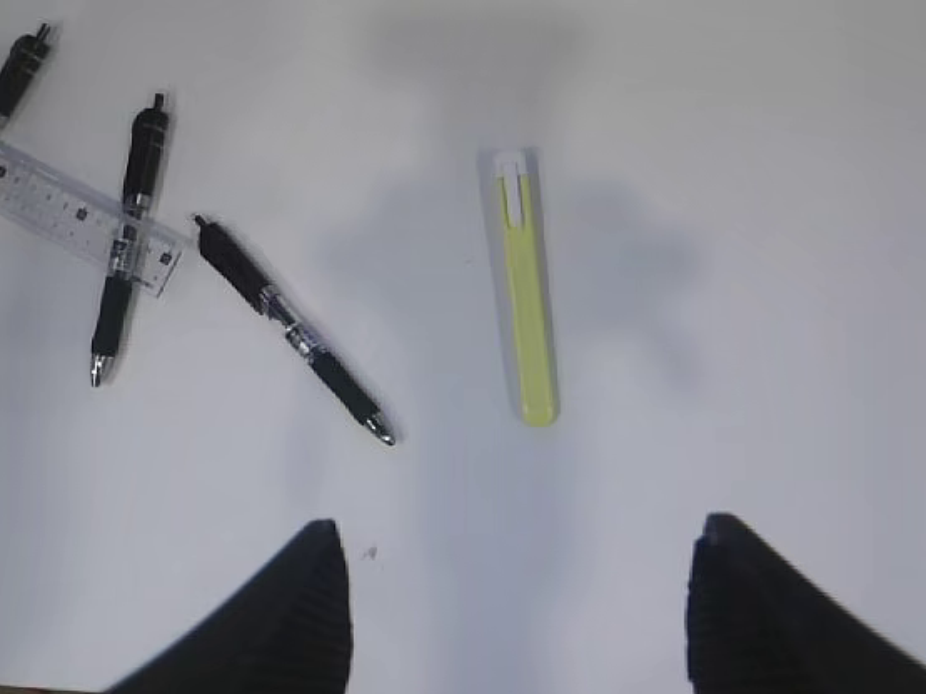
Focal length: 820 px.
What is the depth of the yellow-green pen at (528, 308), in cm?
37.9
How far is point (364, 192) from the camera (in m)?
0.398
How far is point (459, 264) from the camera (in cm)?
38.9
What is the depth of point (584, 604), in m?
0.372
